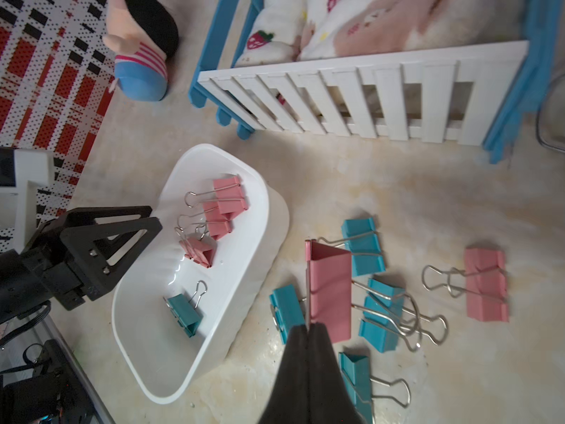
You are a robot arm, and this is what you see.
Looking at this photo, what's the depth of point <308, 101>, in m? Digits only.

0.235

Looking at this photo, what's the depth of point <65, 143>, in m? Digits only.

0.627

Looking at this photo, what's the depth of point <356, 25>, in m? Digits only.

0.178

